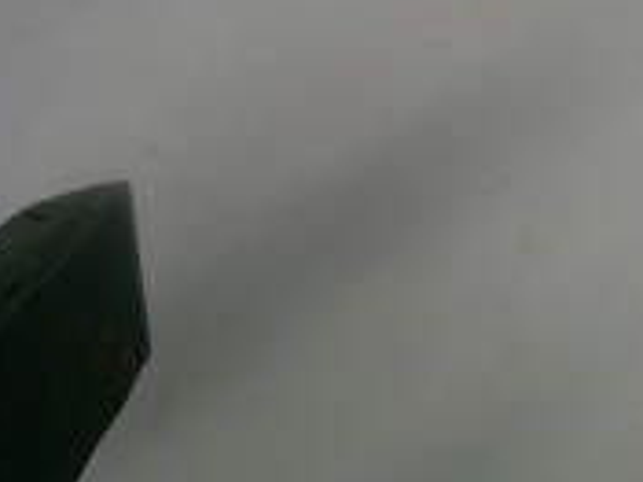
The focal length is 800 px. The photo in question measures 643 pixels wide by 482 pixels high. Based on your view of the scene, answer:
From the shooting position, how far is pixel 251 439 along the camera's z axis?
173 millimetres

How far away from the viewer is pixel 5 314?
0.071 metres

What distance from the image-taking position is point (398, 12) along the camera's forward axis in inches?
6.25

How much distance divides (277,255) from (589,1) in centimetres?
8.6

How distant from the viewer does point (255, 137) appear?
0.160 meters

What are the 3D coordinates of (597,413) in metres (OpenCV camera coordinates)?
(0.064, 0.040, 0.183)

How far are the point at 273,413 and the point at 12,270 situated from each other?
0.103 meters

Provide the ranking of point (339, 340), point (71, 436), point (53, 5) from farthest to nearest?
point (339, 340) > point (53, 5) > point (71, 436)

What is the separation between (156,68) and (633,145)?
0.341ft

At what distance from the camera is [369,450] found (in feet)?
0.580

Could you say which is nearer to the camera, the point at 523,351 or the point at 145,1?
the point at 145,1

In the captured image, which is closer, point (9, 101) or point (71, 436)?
point (71, 436)

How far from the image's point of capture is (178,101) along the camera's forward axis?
15.7 centimetres

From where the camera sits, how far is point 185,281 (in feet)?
0.541

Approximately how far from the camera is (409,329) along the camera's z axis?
0.567 ft

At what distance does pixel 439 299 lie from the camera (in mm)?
173

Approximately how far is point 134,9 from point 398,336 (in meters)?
0.085

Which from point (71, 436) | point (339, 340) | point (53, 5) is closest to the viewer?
point (71, 436)

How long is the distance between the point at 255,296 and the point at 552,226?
6.6 cm

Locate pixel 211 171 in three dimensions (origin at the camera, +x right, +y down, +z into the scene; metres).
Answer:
(-0.021, -0.014, 0.161)

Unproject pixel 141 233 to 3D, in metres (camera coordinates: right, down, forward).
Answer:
(-0.035, -0.002, 0.162)

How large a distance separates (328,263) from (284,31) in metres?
0.048

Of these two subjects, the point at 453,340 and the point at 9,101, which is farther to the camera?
the point at 453,340
